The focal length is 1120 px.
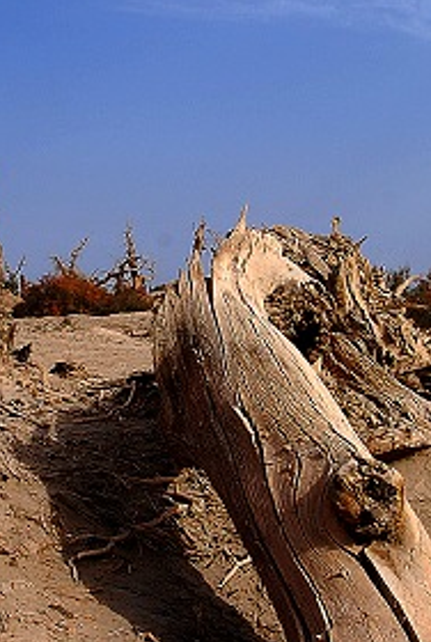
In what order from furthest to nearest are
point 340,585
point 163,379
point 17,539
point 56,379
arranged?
point 56,379 > point 163,379 > point 17,539 > point 340,585

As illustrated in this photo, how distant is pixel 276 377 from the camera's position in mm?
4328

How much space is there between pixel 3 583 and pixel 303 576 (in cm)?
110

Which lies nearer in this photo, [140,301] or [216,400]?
[216,400]

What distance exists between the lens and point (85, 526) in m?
4.47

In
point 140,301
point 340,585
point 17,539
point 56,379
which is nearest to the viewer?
point 340,585

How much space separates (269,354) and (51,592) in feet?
4.27

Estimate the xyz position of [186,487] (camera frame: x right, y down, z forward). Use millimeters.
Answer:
(-131, 753, 5015)

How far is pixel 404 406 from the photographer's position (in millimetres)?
5424

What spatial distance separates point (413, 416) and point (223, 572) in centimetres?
144

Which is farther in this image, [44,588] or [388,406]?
[388,406]

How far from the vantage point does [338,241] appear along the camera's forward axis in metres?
6.81

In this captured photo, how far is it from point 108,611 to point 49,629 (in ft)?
0.99

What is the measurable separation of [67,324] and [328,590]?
8205 millimetres

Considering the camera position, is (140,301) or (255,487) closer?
(255,487)

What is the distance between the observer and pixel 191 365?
469 cm

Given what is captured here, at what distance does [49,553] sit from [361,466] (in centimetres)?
136

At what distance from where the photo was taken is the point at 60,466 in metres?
4.91

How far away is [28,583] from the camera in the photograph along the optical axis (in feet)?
12.8

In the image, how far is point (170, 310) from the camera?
518cm

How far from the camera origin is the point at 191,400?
460 cm

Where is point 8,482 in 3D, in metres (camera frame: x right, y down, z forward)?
(-0.87, 0.68, 4.59)

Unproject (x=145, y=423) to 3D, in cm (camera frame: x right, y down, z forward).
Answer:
(-35, 51, 554)
